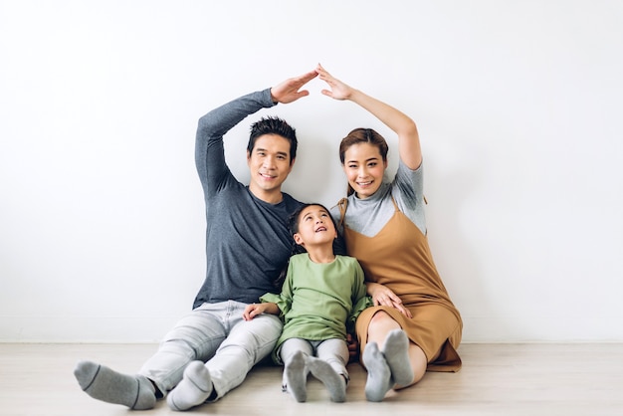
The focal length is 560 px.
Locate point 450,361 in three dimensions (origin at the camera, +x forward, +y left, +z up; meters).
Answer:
(1.78, -0.44, -0.49)

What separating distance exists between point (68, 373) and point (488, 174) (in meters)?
1.59

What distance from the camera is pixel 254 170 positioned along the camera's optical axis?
2.01 meters

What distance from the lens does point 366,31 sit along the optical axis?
207 centimetres

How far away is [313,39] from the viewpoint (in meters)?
2.08

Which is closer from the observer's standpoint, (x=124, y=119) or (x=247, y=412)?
(x=247, y=412)

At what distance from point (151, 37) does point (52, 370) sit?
3.97 ft

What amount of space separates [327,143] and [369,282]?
0.54m

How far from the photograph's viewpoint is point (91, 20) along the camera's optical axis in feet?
6.85

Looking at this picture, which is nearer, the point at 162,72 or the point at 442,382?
the point at 442,382

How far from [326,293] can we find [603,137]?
1.19 metres

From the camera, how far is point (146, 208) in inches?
83.5

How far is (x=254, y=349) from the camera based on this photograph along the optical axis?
1.68 m

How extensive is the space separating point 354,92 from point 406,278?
660 millimetres

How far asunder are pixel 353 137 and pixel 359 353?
744 mm

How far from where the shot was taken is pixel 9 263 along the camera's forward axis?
2135mm

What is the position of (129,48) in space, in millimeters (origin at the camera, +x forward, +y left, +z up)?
(2090, 676, 594)

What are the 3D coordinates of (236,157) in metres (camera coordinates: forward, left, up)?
(2.12, 0.28, 0.19)

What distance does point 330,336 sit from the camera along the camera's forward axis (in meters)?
1.77

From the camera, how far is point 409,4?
6.79ft

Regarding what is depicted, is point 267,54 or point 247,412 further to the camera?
point 267,54
